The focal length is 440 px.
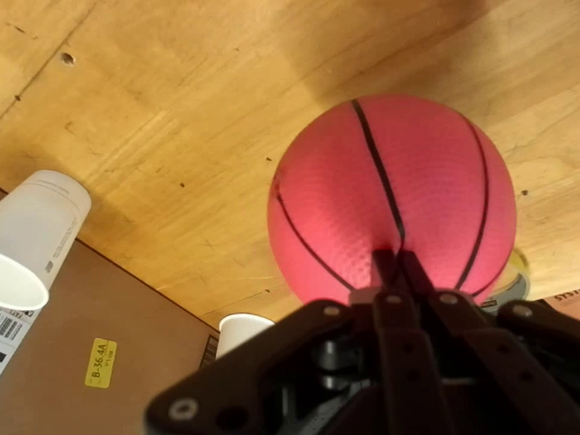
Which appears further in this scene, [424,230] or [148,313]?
[148,313]

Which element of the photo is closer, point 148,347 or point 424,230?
point 424,230

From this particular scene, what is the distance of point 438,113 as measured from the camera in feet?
0.594

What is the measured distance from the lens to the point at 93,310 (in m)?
0.485

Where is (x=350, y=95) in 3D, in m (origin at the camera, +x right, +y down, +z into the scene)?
(0.043, -0.088, 0.318)

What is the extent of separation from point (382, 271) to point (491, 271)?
53 millimetres

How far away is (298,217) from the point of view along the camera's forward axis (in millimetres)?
177

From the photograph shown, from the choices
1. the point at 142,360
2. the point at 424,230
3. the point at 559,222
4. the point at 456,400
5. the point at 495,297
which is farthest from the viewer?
the point at 142,360

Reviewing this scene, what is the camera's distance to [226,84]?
33.0 centimetres

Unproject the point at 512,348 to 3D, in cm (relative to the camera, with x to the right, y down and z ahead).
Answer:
(4.9, 2.9, 9.5)

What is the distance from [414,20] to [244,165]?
17.8 centimetres

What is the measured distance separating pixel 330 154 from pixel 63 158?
32.9 cm

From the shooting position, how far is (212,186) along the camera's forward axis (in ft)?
1.338

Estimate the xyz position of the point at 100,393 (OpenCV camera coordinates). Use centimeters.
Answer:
(-19.0, 17.7, 45.8)

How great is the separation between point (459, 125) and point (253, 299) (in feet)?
1.302

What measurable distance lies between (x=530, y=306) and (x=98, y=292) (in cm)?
47.2

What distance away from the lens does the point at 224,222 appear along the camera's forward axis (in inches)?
17.37

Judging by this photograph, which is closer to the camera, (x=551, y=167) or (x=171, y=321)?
(x=551, y=167)

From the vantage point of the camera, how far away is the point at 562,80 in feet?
0.920

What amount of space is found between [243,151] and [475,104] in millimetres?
184

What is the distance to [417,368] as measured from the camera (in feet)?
0.292

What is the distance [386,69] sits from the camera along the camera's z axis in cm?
29.8

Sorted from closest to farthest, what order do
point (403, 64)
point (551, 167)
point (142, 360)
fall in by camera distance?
point (403, 64)
point (551, 167)
point (142, 360)
